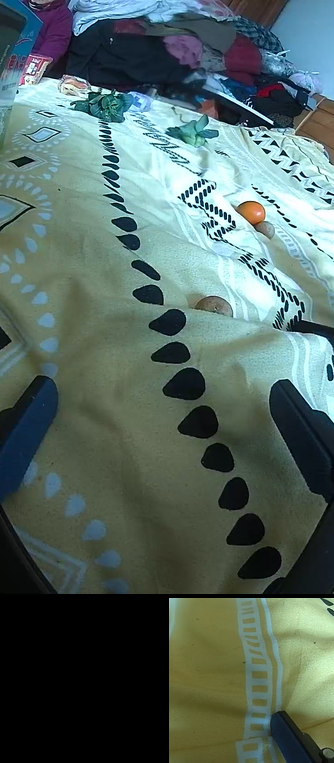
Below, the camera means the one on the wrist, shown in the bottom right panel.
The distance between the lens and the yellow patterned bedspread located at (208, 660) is 10.8 centimeters.
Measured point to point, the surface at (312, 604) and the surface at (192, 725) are 14.3 centimeters apart.
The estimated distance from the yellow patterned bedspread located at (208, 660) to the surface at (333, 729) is 8.9 centimeters.
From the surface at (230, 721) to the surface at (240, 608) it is 9.3 centimeters.
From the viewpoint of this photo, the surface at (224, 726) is 9.2 centimeters away.
